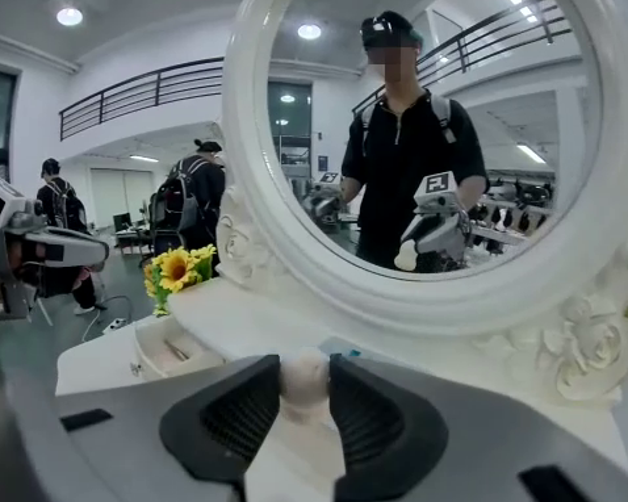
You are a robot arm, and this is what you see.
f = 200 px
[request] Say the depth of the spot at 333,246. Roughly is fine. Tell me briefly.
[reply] About 11in.
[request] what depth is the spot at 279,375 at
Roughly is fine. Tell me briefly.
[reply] Maybe 4in.
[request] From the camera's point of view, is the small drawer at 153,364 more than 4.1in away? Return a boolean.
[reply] True
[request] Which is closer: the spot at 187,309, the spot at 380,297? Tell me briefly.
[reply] The closer one is the spot at 380,297.
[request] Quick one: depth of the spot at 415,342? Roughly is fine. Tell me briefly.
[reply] Roughly 8in.
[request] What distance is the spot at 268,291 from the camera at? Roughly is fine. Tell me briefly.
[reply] The camera is 13in from the spot at 268,291.
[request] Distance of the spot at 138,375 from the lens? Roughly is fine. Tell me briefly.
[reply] 8in from the camera.
